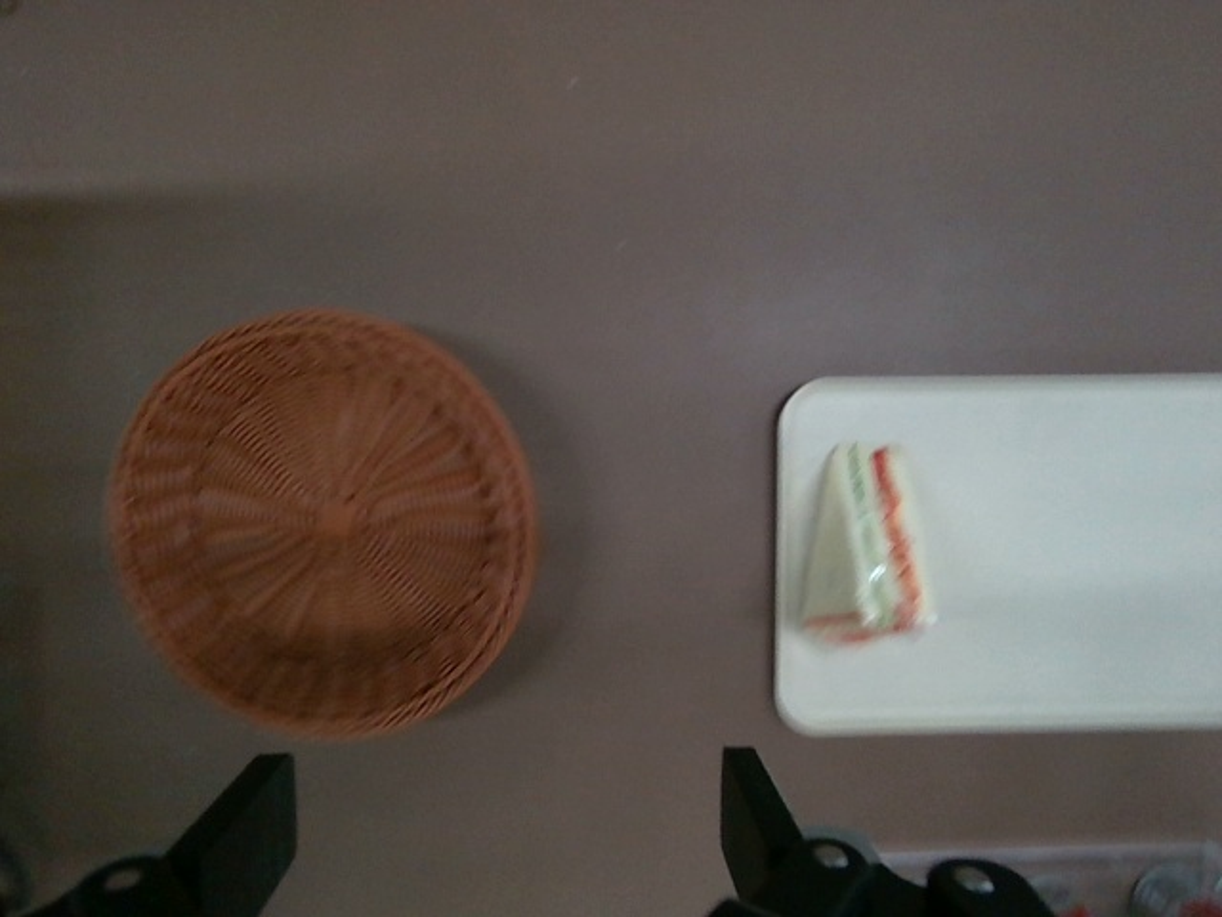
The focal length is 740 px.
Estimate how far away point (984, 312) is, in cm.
54.2
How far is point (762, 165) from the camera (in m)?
0.53
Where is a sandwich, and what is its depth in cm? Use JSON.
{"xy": [869, 549], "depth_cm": 50.0}
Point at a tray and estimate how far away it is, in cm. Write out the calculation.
Pixel: (1070, 572)
Opposite edges: (996, 376), (999, 732)
Size in the image = sqrt((999 - 996)^2 + (732 - 376)^2) = 356 px
True size ≈ 27.1 cm
Depth = focal length * true size / size in the image = 740 * 27.1 / 356 = 56.3 cm
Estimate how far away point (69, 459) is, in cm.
54.6
